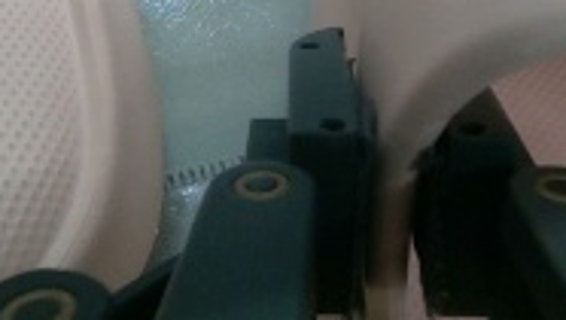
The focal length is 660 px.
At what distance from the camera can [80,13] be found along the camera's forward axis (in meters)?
0.127

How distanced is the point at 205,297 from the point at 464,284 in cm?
3.6

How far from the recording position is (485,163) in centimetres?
7.7

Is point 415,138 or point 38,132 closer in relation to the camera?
point 415,138

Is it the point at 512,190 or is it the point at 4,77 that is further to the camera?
the point at 4,77

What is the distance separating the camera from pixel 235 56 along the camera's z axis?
164mm

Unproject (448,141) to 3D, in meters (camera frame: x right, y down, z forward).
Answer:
(0.021, -0.002, 0.081)

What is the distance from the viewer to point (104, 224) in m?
0.110

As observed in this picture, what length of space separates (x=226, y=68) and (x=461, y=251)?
0.095 metres

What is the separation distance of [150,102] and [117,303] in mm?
65

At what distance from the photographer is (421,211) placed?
86mm

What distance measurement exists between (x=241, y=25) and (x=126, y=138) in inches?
2.41

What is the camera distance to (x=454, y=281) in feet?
0.271

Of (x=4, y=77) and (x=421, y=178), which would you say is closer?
(x=421, y=178)

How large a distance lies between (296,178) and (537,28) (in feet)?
0.107

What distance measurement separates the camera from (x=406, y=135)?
0.271 feet

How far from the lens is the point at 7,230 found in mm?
106

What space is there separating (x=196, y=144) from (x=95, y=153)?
0.131ft

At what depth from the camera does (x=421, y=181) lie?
0.279 feet

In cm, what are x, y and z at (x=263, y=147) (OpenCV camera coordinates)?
(-0.2, -0.2, 8.9)

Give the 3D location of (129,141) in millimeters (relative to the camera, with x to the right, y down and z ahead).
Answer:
(-27, -3, 118)
